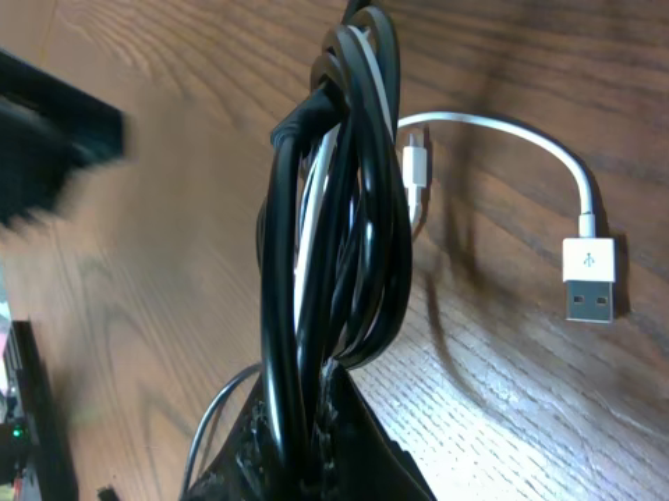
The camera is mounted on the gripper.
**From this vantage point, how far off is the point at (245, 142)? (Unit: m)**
It's roughly 0.290 meters from the lens.

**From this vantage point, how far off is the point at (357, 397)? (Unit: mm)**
Somewhere near 80 millimeters.

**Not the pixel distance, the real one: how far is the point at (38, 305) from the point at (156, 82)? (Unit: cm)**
Close to 37.7 centimeters.

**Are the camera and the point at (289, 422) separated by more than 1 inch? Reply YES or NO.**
YES

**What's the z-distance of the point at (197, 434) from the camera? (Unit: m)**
The camera is 0.287 meters from the point at (197, 434).

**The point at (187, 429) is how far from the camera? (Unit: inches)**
About 11.7 inches from the camera.

